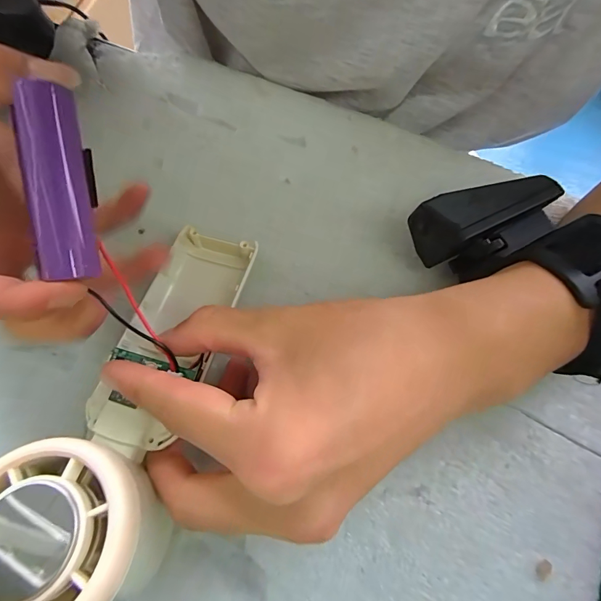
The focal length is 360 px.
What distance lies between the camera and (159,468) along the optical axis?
0.140m

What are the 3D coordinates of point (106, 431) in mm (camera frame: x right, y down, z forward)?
(-75, 50, 139)

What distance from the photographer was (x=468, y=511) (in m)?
0.161

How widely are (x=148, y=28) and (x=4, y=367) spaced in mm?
287

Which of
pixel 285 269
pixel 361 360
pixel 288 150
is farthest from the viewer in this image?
pixel 288 150

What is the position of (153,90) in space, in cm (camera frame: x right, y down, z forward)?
(-9.6, -13.6, 23.1)

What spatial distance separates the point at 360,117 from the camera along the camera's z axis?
9.17 inches

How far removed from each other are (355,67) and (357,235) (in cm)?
9.6

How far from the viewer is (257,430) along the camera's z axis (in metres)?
0.103

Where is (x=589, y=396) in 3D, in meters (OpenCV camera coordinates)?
(0.136, 0.045, 0.177)

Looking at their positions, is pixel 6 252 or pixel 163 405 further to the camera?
pixel 6 252

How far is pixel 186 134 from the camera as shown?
0.223 m

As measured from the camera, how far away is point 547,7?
168mm

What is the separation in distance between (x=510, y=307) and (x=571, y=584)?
12.0 cm

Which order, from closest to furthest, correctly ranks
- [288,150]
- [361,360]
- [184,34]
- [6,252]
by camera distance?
1. [361,360]
2. [6,252]
3. [288,150]
4. [184,34]

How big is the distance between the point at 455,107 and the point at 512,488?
8.41 inches

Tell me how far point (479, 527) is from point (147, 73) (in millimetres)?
313

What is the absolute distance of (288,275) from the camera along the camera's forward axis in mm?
199

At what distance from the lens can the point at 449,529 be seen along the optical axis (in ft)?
0.518

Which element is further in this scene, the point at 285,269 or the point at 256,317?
the point at 285,269

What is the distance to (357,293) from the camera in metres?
0.196

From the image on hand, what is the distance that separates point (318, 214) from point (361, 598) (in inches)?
7.07

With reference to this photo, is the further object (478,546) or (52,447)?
(478,546)
